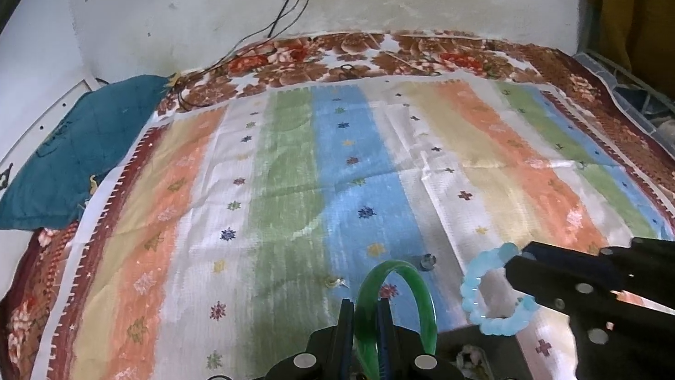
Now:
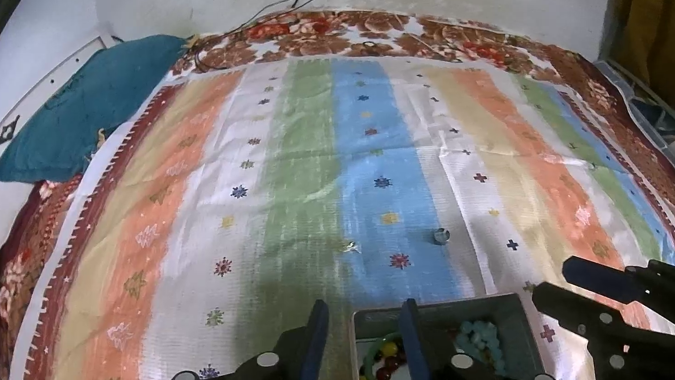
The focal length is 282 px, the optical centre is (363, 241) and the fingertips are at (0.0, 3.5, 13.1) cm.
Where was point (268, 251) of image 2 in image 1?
[259, 293]
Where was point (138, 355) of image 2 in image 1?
out of view
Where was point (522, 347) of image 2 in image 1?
[517, 370]
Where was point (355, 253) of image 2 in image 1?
[343, 288]
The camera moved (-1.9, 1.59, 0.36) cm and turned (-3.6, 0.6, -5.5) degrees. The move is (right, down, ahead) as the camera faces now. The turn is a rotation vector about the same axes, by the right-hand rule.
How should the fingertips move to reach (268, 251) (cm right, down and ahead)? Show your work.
Match in image 1: (259, 293)
Lens distortion: too large to triangulate
Depth ≈ 28.0 cm
Right of the camera ≈ -9.8 cm
Down from the camera ≈ 1.0 cm
Offset = (right, down, depth) - fingertips = (-9.8, 1.0, 28.0) - (0.0, 3.5, 13.1) = (-9.8, -2.5, 14.9) cm
Between the fingers? no
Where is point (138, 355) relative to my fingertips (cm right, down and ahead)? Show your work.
Match in image 1: out of view, so can't triangulate
Depth ≈ 20.1 cm
Right of the camera ≈ -23.1 cm
Down from the camera ≈ 11.7 cm
Offset = (right, down, depth) - fingertips = (-23.1, 11.7, 20.1) - (0.0, 3.5, 13.1) = (-23.1, 8.2, 7.0) cm
Between the fingers? no
